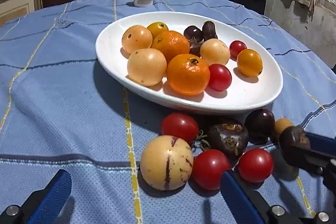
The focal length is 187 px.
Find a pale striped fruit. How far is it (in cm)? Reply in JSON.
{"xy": [166, 162], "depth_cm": 12.0}
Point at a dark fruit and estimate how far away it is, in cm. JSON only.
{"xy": [292, 143], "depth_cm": 12.2}
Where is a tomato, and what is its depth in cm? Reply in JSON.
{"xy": [210, 169], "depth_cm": 12.6}
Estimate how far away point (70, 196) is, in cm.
12.8
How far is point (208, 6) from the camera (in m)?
0.49
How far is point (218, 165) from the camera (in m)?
0.13
